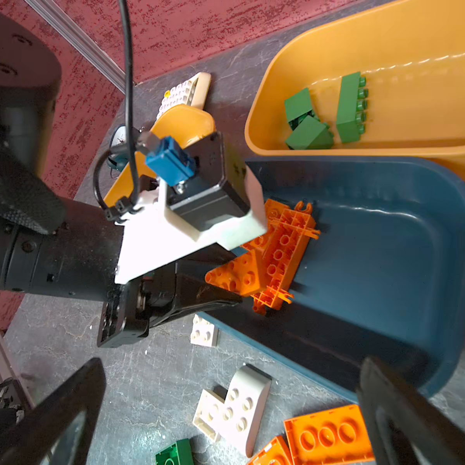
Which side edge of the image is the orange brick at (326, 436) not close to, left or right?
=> left
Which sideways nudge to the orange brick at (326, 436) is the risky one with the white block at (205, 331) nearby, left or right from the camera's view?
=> left
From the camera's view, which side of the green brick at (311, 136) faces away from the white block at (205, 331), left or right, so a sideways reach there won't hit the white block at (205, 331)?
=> right
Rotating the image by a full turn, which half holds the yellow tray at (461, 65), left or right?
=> right
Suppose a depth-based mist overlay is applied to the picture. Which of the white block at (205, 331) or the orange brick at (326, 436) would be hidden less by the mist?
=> the orange brick
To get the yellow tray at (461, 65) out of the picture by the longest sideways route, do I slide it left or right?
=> left
